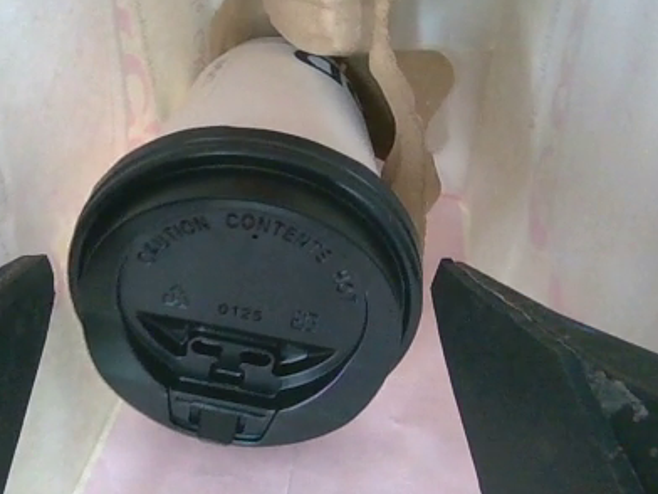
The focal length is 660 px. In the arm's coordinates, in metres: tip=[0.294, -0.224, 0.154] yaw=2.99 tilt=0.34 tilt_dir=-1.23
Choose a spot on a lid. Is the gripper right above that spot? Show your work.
Lid: pixel (245, 268)
Going straight down, the gripper lands at: (242, 273)
Offset right in the picture ≈ 0.001 m
Offset up in the picture ≈ 0.005 m
Picture right, in the arm's axes = (cos(yaw), sin(yaw)) = (cos(2.99), sin(2.99)) = (-0.989, 0.151)
Picture up, in the arm's axes = (-sin(yaw), cos(yaw)) = (-0.151, -0.989)
Move = offset right * picture right + offset up * picture up = 0.001 * (-0.989, 0.151) + 0.005 * (-0.151, -0.989) = (-0.002, -0.005) m
New position = tip + move = (0.294, -0.224) + (-0.002, -0.005) = (0.292, -0.229) m
Length of the move = sqrt((-0.002)^2 + (-0.005)^2) = 0.005 m
Lined up (within 0.02 m)? 0.005 < 0.02, so yes
